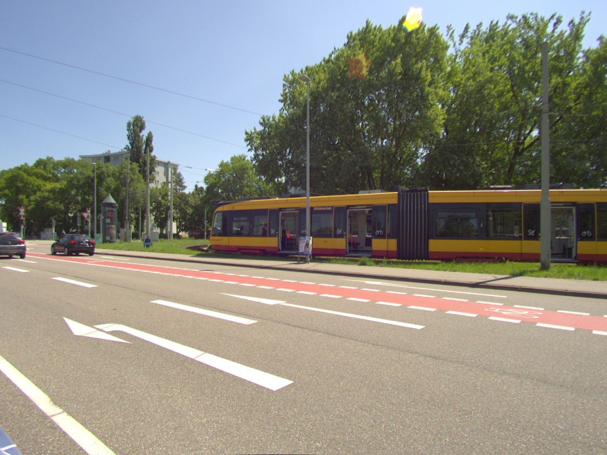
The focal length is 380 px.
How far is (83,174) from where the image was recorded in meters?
76.9

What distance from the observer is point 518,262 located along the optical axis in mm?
16823

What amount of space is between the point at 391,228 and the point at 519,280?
625cm

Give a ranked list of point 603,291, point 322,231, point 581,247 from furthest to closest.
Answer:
1. point 322,231
2. point 581,247
3. point 603,291

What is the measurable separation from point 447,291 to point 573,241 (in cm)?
996

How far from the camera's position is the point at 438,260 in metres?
17.1

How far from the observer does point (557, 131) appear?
29799 mm

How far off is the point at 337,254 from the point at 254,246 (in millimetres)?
5353

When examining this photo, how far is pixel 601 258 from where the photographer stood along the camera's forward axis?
1640 cm

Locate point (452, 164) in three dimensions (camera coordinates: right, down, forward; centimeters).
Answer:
(1089, -446, 2852)

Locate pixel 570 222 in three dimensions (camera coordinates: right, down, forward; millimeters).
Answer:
(11482, -227, 17162)

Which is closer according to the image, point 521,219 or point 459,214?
point 521,219

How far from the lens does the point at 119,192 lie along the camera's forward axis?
249 ft

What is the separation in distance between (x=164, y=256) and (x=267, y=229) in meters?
7.82

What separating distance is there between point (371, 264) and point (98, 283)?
34.4 feet

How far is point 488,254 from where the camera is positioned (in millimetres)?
16836

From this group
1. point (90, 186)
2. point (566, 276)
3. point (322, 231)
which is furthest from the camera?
point (90, 186)

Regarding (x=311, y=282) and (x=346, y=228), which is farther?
(x=346, y=228)

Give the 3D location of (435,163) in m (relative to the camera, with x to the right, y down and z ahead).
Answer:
(9.65, -4.58, 28.50)

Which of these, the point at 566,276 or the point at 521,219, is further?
the point at 521,219

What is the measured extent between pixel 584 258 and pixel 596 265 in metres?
1.88

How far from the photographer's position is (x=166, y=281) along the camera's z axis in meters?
11.2

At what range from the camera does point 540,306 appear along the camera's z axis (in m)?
8.20
